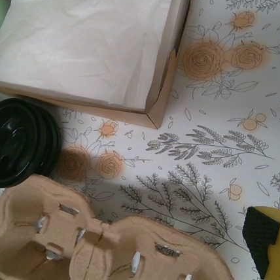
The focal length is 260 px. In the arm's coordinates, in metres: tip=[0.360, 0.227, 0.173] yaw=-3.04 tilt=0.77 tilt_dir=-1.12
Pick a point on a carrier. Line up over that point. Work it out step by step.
Carrier: pixel (103, 241)
Going straight down, the gripper lands at: (172, 203)
Error right in the image ~ -0.054 m
Error up in the image ~ -0.029 m
Image right, in the arm's axes = (cos(yaw), sin(yaw)) = (cos(-3.04), sin(-3.04)) = (-0.995, -0.101)
Image up, in the arm's axes = (-sin(yaw), cos(yaw)) = (0.101, -0.995)
Move = error right * image right + error up * image up = -0.054 * (-0.995, -0.101) + (-0.029) * (0.101, -0.995) = (0.051, 0.034) m
Target = tip + move = (0.360, 0.227) + (0.051, 0.034) = (0.411, 0.261) m
Distance to move = sqrt(0.051**2 + 0.034**2) = 0.061 m
Lined up before moving (within 0.02 m)? 0.061 >= 0.02, so no
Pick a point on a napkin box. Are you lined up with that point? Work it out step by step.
Napkin box: pixel (96, 38)
Going straight down, the gripper lands at: (172, 203)
Error right in the image ~ -0.055 m
Error up in the image ~ 0.155 m
Image right, in the arm's axes = (cos(yaw), sin(yaw)) = (cos(-3.04), sin(-3.04)) = (-0.995, -0.101)
Image up, in the arm's axes = (-sin(yaw), cos(yaw)) = (0.101, -0.995)
Move = error right * image right + error up * image up = -0.055 * (-0.995, -0.101) + 0.155 * (0.101, -0.995) = (0.070, -0.149) m
Target = tip + move = (0.360, 0.227) + (0.070, -0.149) = (0.430, 0.078) m
Distance to move = sqrt(0.070**2 + (-0.149)**2) = 0.165 m
Lined up (within 0.02 m)? 0.165 >= 0.02, so no
